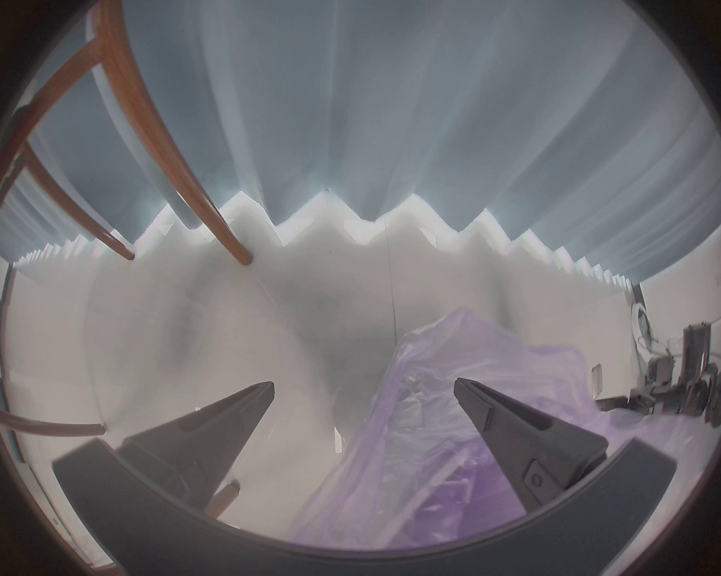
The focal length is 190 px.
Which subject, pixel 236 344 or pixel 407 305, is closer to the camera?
pixel 236 344

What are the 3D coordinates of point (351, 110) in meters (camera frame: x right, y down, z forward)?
(-0.012, -0.253, 0.215)

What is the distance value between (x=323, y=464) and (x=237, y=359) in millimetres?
230

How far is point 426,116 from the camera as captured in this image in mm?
202

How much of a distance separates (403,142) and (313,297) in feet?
0.941

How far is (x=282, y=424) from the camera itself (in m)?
0.265

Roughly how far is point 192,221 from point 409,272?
18.39 inches

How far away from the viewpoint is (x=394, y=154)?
23.6 cm

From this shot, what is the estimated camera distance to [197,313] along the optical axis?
0.302 metres

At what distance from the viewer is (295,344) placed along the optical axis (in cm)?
31.6

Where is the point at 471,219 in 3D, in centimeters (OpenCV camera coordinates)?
(23.8, -14.6, 36.7)

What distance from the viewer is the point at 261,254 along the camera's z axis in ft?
1.188

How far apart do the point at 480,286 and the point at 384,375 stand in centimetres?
30.3

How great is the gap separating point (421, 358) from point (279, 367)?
9.84 inches

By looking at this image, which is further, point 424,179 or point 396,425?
point 424,179

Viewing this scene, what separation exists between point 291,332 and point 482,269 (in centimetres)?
45.3

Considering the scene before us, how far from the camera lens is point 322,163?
317mm

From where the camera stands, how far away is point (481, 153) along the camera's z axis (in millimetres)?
259

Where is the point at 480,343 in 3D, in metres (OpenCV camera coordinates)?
(0.254, 0.116, 0.364)

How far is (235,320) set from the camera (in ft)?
1.021

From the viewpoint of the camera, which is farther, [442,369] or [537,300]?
[537,300]
